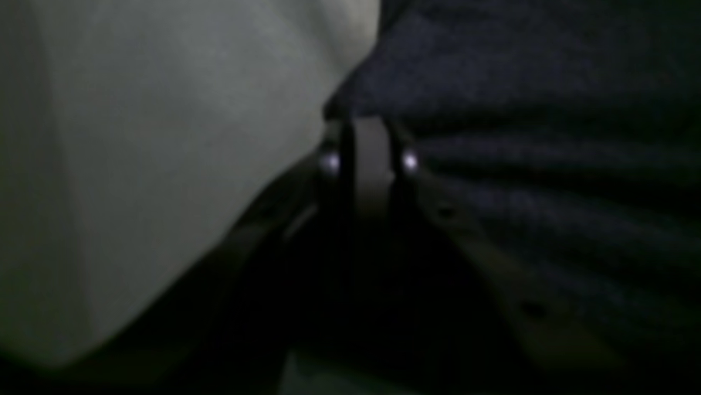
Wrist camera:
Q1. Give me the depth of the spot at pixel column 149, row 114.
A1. 19.6 centimetres

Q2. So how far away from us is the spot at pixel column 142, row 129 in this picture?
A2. 19.4 centimetres

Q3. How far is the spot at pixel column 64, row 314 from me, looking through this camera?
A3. 17.7 centimetres

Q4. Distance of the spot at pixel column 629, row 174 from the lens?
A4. 14.5 centimetres

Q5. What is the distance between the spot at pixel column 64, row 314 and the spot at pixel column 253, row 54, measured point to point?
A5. 13.8 centimetres

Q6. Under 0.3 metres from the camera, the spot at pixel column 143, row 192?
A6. Yes

